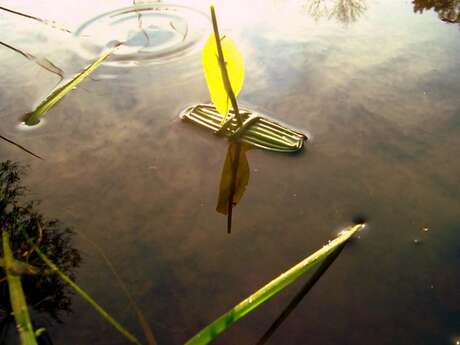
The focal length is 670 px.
<question>Depth estimate for the green plant stem located at (224, 68), please. Roughly is fine. Write numbers in words.</question>
<answer>seventy-one centimetres</answer>
<question>Camera distance of the point at (29, 99)? Roughly is fine. Write numbers in words.</question>
<answer>eighty-nine centimetres</answer>
<question>Please identify which of the point at (224, 265) and the point at (116, 91) is nearest the camera.</question>
<answer>the point at (224, 265)</answer>
<question>Is the blade of grass in water located at (65, 89) less than 200 centimetres away from where the picture was taken? Return a boolean.</question>
<answer>true</answer>
<question>Taking 40 centimetres as the threshold, is the floating toy boat beyond it from the camera? Return a boolean.</question>
<answer>true</answer>
